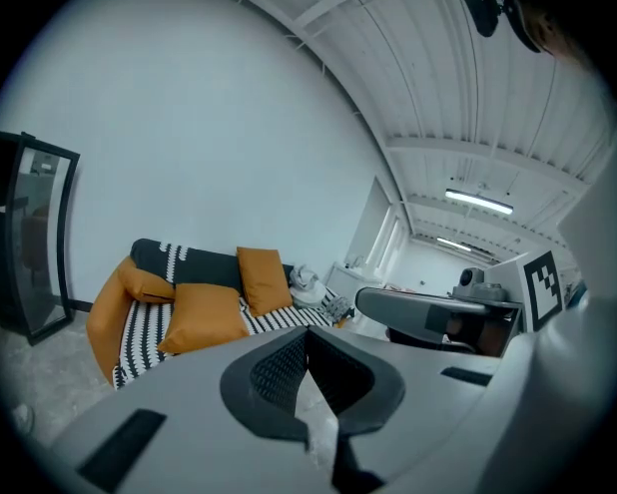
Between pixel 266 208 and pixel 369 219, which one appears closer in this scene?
pixel 266 208

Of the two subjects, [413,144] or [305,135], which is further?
[413,144]

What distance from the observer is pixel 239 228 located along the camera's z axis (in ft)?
3.549

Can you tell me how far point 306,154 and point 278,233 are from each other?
0.783 m

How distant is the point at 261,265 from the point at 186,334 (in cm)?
72.1

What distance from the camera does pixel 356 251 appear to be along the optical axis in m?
2.547

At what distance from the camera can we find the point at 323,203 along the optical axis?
162.1 cm

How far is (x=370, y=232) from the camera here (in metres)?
2.758

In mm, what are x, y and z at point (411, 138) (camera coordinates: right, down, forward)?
(1440, -1531, 1622)

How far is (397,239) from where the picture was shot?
433.2cm

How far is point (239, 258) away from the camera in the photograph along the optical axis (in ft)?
3.463

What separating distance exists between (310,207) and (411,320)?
148.8cm

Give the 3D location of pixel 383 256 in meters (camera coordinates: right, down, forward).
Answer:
(2.073, 0.270, 3.921)

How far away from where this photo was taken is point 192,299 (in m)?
0.588

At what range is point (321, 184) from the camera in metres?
1.527

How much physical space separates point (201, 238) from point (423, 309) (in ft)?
3.810
